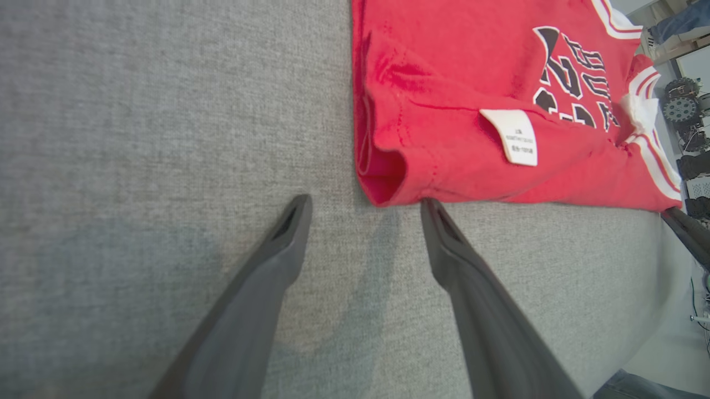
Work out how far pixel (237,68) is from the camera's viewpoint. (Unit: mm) 90 mm
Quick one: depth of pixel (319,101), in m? 0.102 m
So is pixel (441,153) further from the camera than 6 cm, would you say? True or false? true
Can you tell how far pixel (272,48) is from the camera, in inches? 3.8 in
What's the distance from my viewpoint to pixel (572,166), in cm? 15.4 cm
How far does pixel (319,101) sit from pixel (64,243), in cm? 8.5 cm
